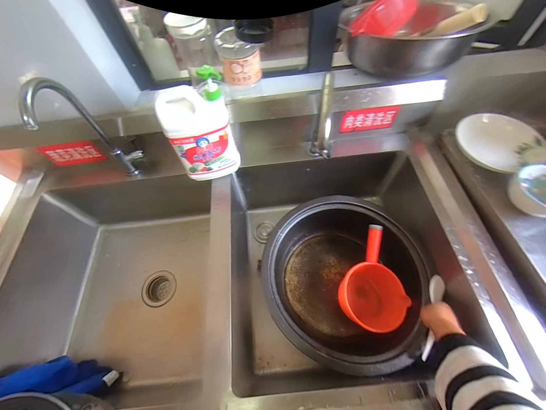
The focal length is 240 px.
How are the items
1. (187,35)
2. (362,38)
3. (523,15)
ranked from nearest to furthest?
(187,35) < (362,38) < (523,15)

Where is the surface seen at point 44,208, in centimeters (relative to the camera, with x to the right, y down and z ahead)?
(-67.2, 1.0, 69.8)

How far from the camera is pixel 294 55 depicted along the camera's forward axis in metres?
0.645

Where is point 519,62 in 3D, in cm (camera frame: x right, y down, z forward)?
(64.2, -37.1, 61.8)

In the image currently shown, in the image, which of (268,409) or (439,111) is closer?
(268,409)

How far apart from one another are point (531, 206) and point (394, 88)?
14.92 inches

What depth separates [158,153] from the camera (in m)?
0.767

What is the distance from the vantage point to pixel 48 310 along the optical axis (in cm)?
68.7

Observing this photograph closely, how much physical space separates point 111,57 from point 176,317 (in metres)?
0.758

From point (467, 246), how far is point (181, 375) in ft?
2.737

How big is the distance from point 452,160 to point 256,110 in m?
0.519

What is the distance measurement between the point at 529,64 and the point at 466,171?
333 mm

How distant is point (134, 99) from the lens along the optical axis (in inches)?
25.72

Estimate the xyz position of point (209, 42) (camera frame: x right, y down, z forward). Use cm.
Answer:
(-14.7, -37.5, 54.7)

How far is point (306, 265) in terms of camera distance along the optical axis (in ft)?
2.503

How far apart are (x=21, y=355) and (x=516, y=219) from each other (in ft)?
3.961

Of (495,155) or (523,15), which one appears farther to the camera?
(523,15)

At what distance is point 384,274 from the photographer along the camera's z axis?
651mm

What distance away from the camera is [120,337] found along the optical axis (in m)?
0.744

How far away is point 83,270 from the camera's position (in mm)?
812

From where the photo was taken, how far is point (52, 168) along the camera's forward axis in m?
0.740

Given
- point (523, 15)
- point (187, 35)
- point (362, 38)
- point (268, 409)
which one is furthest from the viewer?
point (523, 15)
